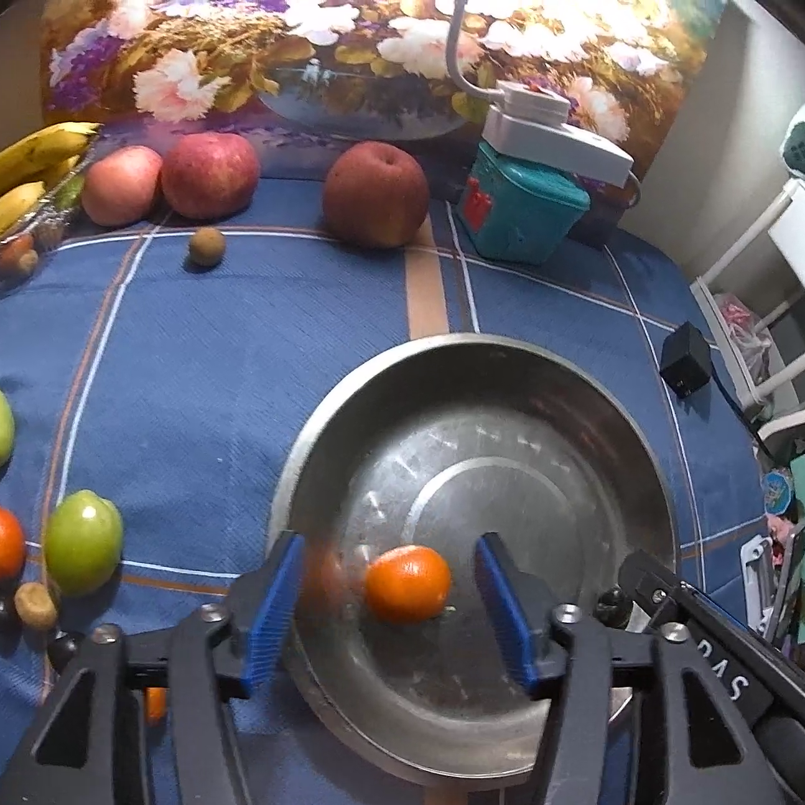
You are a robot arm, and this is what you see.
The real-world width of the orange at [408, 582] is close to 36 millimetres.
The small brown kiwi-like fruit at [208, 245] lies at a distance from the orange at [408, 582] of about 222 millimetres.
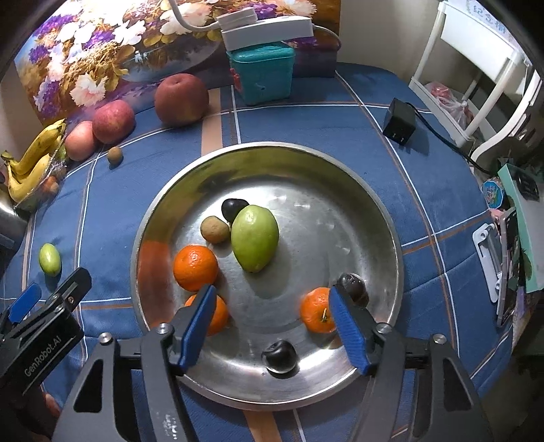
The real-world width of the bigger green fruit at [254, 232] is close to 37 millimetres.
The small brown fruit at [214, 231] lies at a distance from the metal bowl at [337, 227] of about 112 millimetres.
